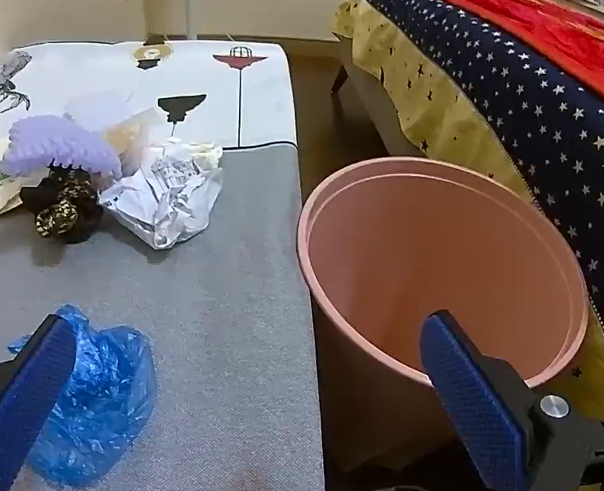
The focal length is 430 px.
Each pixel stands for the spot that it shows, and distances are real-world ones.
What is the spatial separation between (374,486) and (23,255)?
451mm

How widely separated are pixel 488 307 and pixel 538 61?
0.266 m

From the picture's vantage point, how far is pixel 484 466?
0.076 metres

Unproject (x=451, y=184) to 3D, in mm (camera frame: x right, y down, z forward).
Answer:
(152, -58, 411)

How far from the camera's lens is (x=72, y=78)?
0.493 meters

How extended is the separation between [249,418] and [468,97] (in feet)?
1.495

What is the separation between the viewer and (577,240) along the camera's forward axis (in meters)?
0.321

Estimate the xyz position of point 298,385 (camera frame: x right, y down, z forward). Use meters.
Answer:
(0.000, 0.073, 0.215)

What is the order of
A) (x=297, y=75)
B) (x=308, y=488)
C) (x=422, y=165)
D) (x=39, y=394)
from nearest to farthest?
(x=39, y=394), (x=308, y=488), (x=422, y=165), (x=297, y=75)

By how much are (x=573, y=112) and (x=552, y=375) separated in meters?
0.228

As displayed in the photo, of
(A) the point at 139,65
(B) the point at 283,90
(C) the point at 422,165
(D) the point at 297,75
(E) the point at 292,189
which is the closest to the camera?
(E) the point at 292,189

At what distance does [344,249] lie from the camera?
1.384ft

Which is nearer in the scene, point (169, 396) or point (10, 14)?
point (169, 396)

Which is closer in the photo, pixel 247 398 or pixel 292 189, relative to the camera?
pixel 247 398

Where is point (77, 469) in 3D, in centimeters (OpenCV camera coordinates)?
(-9.8, 10.7, 15.8)

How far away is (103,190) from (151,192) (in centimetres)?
4.0

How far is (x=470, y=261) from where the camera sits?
0.432 meters

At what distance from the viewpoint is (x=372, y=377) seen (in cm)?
25.6

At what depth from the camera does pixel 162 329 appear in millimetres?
233

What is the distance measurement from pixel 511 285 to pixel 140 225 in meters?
0.346

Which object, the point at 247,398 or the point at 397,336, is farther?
the point at 397,336

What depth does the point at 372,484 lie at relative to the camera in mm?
458

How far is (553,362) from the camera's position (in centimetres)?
26.0
